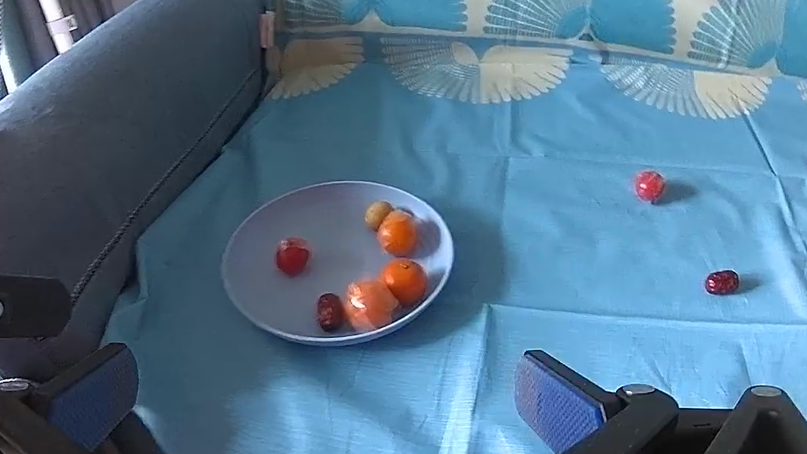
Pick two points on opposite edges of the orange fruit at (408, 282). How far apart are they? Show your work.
Physical size ≈ 3.8 cm
Opposite edges: (390, 262), (422, 297)
Apparent size = √((422 - 390)² + (297 - 262)²) = 47 px
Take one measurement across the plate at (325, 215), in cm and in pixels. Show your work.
Physical size ≈ 19.7 cm
Opposite edges: (222, 263), (452, 263)
Apparent size = 452 - 222 = 230 px
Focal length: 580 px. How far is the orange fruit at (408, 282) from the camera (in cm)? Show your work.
Depth = focal length × physical size / apparent size = 580 × 3.8 / 47 = 46.9 cm
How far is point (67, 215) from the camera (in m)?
0.470
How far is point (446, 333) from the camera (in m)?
0.439
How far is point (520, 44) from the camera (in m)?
0.755
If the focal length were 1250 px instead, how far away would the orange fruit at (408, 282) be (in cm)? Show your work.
Depth = focal length × physical size / apparent size = 1250 × 3.8 / 47 = 101.1 cm
